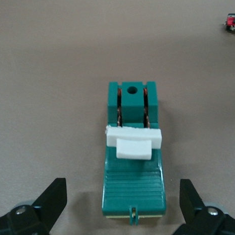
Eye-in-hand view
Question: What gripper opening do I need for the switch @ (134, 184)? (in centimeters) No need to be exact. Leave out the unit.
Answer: 4

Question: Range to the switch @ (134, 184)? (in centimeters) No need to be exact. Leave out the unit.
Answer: 14

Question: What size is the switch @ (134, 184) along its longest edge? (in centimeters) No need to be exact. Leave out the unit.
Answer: 11

